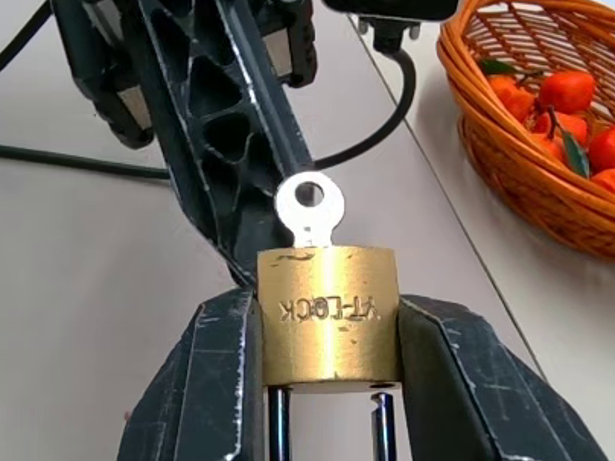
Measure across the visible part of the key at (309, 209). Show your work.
True size ≈ 1.2 cm
Edge pixels: (276, 209), (344, 209)
Apparent size = 344 - 276 = 68 px
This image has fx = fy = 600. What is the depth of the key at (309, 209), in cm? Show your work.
Depth = focal length · true size / apparent size = 600 · 1.2 / 68 = 10.6 cm
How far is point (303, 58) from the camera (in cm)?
15.4
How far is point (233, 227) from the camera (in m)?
0.116
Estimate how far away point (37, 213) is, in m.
0.272
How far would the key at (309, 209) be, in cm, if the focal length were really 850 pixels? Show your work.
Depth = focal length · true size / apparent size = 850 · 1.2 / 68 = 15.0 cm
